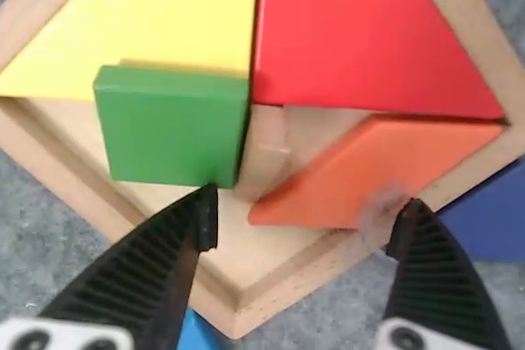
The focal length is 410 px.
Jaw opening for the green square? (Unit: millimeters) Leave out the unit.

36

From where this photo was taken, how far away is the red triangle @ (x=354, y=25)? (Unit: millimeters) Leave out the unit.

101

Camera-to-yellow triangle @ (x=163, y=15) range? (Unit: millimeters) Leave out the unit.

101

